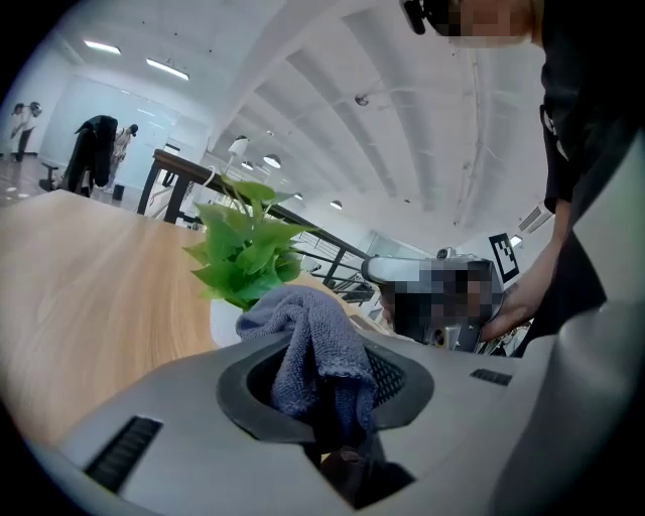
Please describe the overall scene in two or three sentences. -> The photograph shows a bright indoor space with a white ceiling, seen through a wide-angle camera above a grey gripper with a grey-blue cloth at its opening. A light wooden tabletop and a leafy green plant in a white pot are nearby, and a person in dark clothing stands at the right beside a grey device. Other people and a dark garment are visible in the background at the left.
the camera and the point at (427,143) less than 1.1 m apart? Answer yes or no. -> no
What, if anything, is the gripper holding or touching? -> The gripper is holding or touching a grey-blue cloth.
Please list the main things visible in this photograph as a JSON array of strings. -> ["grey-blue cloth", "grey gripper", "green potted plant", "light wooden tabletop", "person in dark clothing", "grey device", "dark-framed table", "dark garment", "people in the background", "ceiling lights"]
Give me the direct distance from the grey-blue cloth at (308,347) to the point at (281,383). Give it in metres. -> 0.024
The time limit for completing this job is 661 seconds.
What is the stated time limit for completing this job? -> The stated time limit is 661 seconds.
